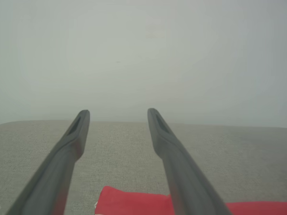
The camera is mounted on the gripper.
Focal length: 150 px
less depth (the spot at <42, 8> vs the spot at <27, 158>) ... The spot at <27, 158>
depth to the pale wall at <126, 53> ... 0.525m
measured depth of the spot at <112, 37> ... 0.494m
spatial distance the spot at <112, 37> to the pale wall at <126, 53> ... 0.076m
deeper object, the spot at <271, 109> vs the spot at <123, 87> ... The spot at <271, 109>
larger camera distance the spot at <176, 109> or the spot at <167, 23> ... The spot at <176, 109>
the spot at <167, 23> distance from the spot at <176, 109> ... 0.334m
